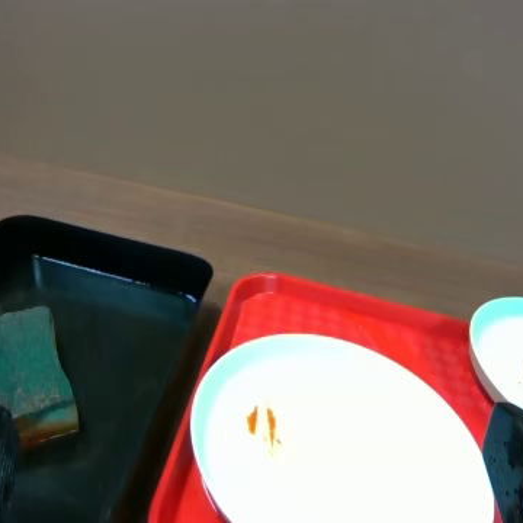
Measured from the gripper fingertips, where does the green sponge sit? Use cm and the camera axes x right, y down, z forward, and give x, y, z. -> [-13.5, 3.0, 17.5]
